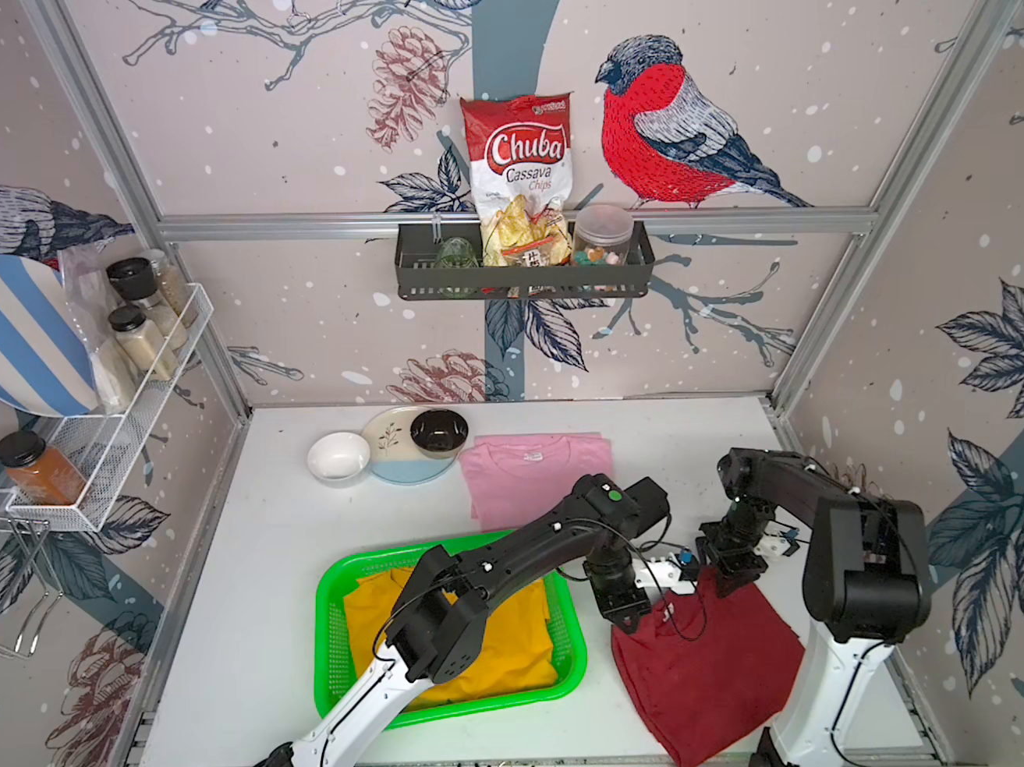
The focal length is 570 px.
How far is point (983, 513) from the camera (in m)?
0.780
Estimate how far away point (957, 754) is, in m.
0.825
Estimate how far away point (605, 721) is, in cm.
82.1
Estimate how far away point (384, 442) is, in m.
1.160
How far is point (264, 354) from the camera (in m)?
1.185
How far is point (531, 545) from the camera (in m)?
0.613
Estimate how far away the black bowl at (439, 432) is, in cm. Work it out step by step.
True span: about 11.9 cm
Edge pixels: (409, 432), (469, 432)
Span in the image = 469 - 409 = 60 px
Distance = focal length * true span / span in the image = 570 * 11.9 / 60 = 113.0 cm
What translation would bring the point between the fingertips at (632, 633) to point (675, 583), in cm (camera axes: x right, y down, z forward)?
4.4, -8.8, -6.1
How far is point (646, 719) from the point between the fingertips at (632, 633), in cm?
11.8
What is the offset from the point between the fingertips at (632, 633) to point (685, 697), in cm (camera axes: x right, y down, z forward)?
7.7, 9.2, -0.5
